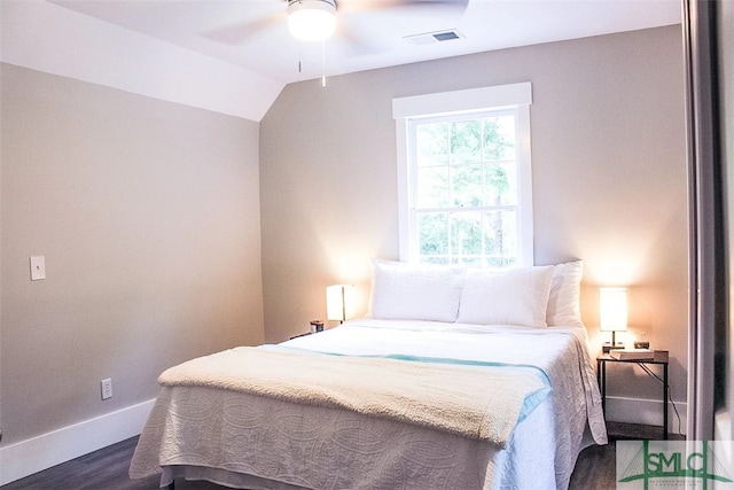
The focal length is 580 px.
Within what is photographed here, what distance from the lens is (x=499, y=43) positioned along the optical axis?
12.4 feet

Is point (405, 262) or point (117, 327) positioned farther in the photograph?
point (405, 262)

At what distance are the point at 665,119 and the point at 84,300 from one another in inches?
143

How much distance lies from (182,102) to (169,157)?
41 cm

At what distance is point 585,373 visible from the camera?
3.17 metres

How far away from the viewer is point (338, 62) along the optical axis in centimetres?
412

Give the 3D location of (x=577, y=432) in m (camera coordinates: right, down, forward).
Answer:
(1.04, 0.93, 2.87)

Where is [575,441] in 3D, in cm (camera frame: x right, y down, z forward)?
(101, 96, 282)

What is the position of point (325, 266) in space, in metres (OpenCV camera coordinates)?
(-0.33, 0.17, 4.61)

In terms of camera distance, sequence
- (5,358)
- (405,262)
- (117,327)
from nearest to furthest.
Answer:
1. (5,358)
2. (117,327)
3. (405,262)

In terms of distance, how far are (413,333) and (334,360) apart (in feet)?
2.88

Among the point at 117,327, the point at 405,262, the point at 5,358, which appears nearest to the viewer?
the point at 5,358

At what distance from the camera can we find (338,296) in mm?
4297

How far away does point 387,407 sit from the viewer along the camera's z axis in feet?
6.90

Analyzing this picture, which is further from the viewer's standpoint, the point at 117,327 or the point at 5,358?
the point at 117,327

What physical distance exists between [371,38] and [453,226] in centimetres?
144

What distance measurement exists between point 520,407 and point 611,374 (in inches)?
76.6

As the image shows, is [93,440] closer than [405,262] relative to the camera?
Yes

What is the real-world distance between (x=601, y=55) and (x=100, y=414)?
3799 millimetres

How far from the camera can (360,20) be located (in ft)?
10.3

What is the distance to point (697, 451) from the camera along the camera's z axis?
4.23ft

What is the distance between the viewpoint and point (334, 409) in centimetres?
222

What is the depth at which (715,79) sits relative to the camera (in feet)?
3.84
